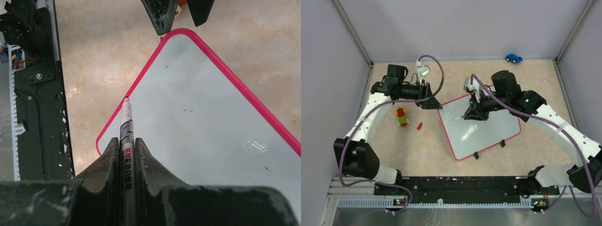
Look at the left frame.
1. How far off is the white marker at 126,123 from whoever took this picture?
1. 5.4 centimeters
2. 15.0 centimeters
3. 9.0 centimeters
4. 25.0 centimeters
2
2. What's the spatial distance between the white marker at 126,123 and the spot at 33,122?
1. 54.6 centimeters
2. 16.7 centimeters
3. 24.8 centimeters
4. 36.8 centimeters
4
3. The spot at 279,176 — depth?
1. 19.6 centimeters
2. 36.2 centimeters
1
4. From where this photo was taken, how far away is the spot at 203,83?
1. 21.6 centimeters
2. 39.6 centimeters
1
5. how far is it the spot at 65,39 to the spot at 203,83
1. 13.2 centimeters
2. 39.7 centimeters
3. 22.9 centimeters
2
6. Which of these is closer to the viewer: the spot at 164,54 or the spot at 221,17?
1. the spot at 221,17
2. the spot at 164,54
2
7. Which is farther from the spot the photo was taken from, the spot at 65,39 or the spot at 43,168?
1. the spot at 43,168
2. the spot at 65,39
2
